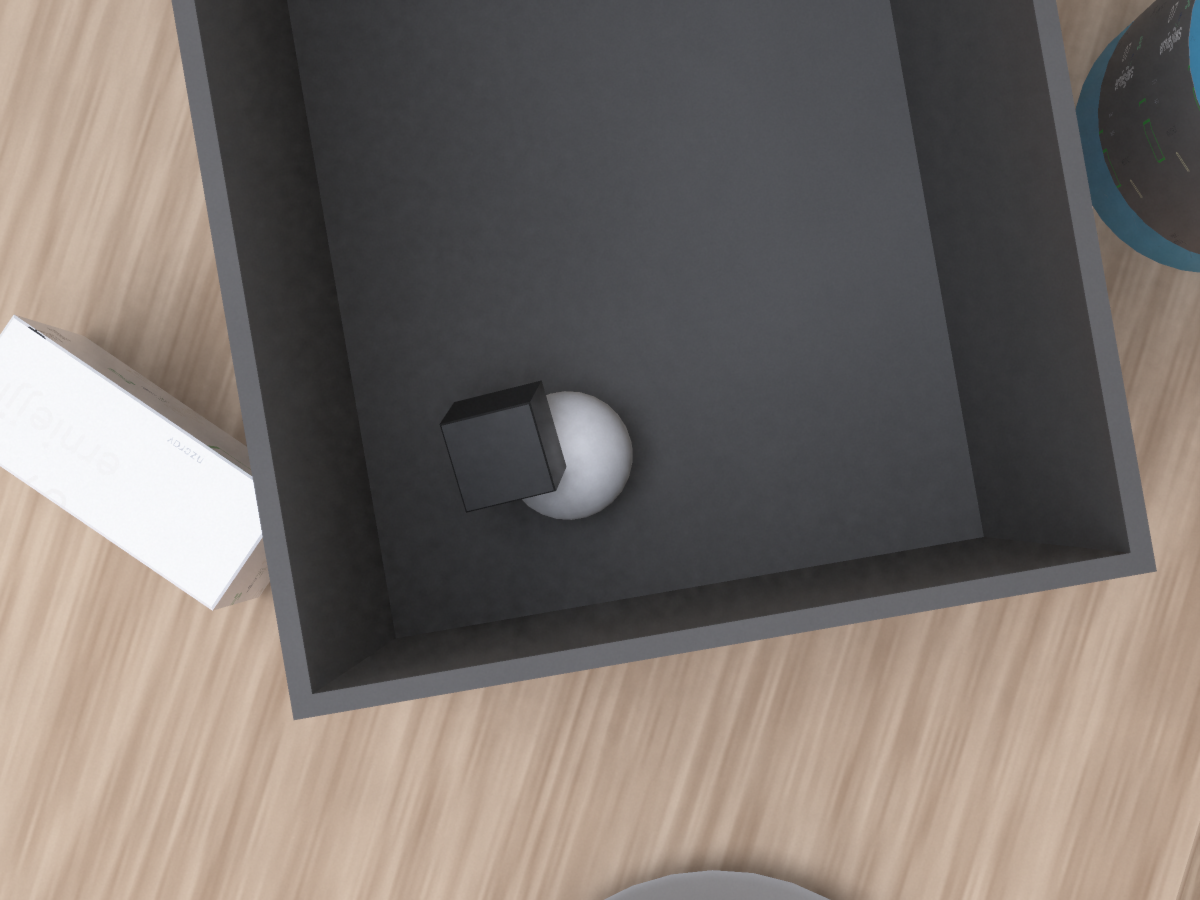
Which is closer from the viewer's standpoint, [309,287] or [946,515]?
[309,287]

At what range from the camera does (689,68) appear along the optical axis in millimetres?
773

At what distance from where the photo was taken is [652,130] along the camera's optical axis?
2.536 feet

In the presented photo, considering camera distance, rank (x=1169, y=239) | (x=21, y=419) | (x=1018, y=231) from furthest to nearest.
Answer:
(x=1169, y=239) > (x=21, y=419) > (x=1018, y=231)

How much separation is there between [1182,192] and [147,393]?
1.004 ft

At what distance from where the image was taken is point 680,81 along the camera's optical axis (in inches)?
30.44

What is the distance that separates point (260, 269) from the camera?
1.942 ft

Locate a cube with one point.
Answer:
(503, 446)

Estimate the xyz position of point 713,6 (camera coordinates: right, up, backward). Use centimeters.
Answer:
(3.6, 14.2, -77.4)

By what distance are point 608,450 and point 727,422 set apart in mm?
53

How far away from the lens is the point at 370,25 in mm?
774

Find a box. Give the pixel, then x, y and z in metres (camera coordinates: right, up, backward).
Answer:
[130,462], at (-0.132, -0.004, -0.682)

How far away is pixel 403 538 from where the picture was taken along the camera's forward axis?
0.771 metres

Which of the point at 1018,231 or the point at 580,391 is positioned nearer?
the point at 1018,231

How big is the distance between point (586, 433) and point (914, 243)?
12.7cm

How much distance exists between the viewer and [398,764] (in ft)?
2.534

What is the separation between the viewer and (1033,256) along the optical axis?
60.8cm

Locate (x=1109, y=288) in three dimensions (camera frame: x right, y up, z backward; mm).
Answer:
(163, 52, -774)

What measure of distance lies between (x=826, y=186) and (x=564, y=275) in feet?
0.289
